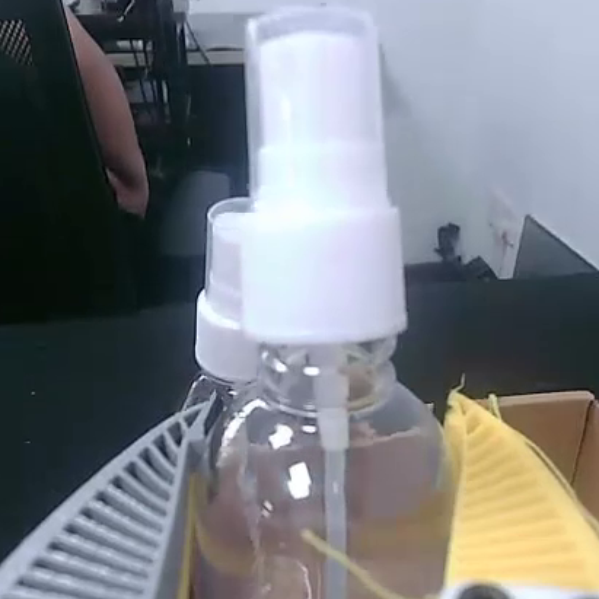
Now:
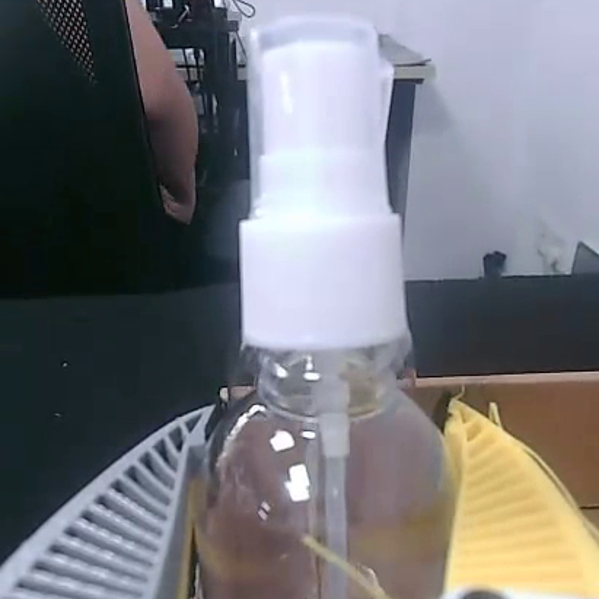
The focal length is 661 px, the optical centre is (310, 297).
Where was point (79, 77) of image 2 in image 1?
[28, 98]
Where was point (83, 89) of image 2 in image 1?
[33, 108]
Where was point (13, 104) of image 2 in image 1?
out of view
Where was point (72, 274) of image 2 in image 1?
[33, 284]
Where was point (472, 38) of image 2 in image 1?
[418, 17]
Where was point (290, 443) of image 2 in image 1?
moved
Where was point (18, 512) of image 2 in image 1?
[1, 533]
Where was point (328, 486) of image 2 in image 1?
moved
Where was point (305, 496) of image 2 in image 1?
moved
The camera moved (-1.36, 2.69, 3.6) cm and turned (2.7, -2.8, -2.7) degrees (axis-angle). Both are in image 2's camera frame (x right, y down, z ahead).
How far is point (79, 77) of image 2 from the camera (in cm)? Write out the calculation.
Same point in image 1: (28, 98)
Lens distortion: small
With the camera's turn undone = (28, 98) rotated by (-2.7, 2.8, 2.7) degrees = (77, 123)
Shift in y = 123 − 77 = 46 px
Pixels from centre = 123 − 297 = -174 px
Depth = (focal length × move down − pixels from centre × move ahead) / shift = (661 × 2.69 − (-174) × 3.6) / 46 = (1778.09 − (-626.4)) / 46 = 2404.49 / 46 = 52.3 cm
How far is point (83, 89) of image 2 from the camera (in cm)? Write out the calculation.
Same point in image 1: (33, 108)
Lens distortion: small
With the camera's turn undone = (33, 108) rotated by (-2.7, 2.8, 2.7) degrees = (82, 133)
Shift in y = 133 − 89 = 44 px
Pixels from centre = 133 − 297 = -164 px
Depth = (focal length × move down − pixels from centre × move ahead) / shift = (661 × 2.69 − (-164) × 3.6) / 44 = (1778.09 − (-590.4)) / 44 = 2368.49 / 44 = 53.8 cm
